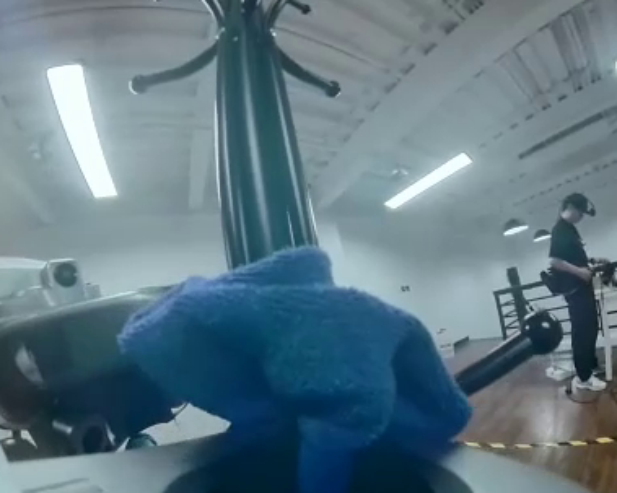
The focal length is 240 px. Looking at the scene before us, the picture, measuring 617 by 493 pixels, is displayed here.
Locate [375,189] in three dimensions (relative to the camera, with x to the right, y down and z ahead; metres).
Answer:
(1.067, -0.949, 3.958)

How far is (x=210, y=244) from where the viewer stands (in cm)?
288.1

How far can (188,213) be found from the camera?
288.2 centimetres

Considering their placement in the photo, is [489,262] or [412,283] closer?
[412,283]

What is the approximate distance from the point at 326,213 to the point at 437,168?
1639mm

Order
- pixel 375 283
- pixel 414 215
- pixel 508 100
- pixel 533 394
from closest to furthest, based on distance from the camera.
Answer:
pixel 533 394 → pixel 508 100 → pixel 375 283 → pixel 414 215

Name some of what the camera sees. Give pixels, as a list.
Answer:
- cloth [290, 360]
- pole [259, 161]

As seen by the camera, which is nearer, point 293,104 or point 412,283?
point 293,104

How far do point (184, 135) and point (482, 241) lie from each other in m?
6.367

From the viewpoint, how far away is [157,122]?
200.5 centimetres

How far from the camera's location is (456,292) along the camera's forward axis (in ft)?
14.858

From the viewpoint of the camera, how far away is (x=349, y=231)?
3.913 m

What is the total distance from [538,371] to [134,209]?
491.0 cm

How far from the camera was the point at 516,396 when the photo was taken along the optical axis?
1.518 metres

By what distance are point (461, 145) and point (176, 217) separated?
3804 millimetres

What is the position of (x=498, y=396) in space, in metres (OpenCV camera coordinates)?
(1.831, 1.357, 1.659)

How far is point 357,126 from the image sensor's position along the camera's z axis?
260.7 cm

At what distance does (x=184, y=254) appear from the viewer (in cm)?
271.3
